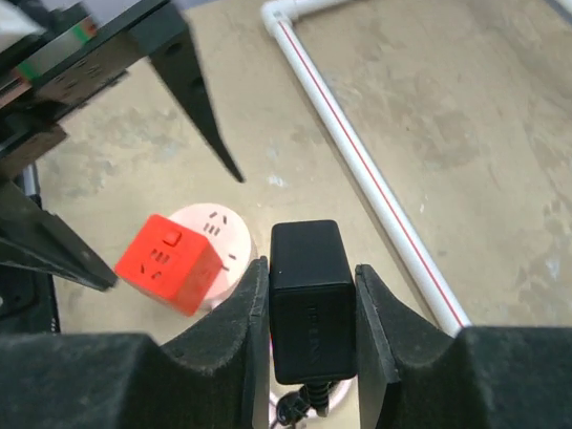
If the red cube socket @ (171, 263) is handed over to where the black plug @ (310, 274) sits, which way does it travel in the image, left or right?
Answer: right
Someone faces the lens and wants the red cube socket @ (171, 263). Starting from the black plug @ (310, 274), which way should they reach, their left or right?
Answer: right
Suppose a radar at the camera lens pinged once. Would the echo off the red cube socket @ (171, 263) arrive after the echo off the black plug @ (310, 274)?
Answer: yes
